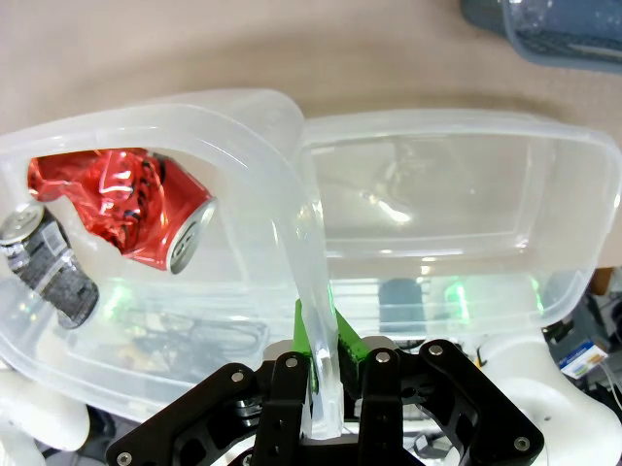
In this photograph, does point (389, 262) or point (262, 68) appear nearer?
point (262, 68)

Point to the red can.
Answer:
(147, 218)

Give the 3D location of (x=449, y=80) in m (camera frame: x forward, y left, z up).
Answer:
(0.274, -0.121, 0.141)

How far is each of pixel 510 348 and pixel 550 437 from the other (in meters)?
0.146

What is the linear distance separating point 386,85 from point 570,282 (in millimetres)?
269

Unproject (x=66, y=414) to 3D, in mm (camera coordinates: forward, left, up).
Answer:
(462, 434, -308)

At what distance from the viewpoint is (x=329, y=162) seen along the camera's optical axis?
33.7cm

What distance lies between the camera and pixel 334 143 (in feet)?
1.063

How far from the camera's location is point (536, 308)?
12.66 inches

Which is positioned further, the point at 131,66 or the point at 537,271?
the point at 537,271

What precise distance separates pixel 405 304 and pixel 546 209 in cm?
20.3

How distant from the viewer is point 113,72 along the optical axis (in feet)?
0.966

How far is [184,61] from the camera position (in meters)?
0.287

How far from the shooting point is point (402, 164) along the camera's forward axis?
1.081 ft

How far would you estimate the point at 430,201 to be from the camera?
1.151ft

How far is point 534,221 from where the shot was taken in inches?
13.65

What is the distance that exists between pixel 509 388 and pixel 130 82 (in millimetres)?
583

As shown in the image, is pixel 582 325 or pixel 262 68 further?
pixel 582 325
